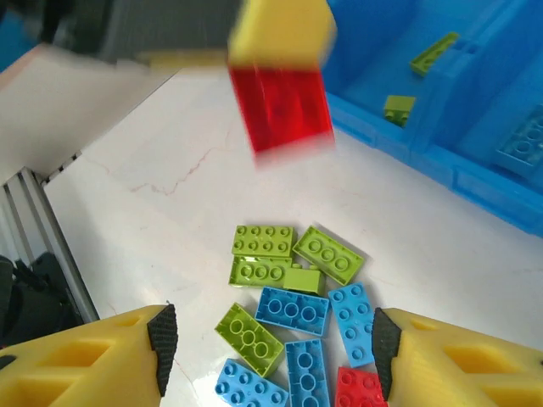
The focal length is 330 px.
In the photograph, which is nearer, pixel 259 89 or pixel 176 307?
pixel 259 89

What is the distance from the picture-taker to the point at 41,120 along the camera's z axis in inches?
21.67

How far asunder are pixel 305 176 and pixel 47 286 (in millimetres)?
347

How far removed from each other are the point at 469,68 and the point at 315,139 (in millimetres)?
204

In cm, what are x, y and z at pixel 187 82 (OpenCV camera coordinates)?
(-13.4, -19.6, 54.0)

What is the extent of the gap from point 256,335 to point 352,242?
0.13 meters

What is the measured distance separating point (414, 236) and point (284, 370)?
0.17 m

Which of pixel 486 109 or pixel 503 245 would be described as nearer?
pixel 503 245

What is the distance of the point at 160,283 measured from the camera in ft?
1.25

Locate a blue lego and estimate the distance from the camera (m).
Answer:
(526,140), 0.298 m

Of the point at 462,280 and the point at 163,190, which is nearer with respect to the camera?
the point at 462,280

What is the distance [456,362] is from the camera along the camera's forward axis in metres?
0.07

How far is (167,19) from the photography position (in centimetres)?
9.1

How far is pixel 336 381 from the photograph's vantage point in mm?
274

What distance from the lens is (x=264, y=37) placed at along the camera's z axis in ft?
0.32

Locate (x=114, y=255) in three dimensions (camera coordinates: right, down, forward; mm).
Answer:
(-198, 66, 422)

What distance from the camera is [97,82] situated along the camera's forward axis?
1.863 ft

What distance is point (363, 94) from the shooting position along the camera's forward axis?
0.41m
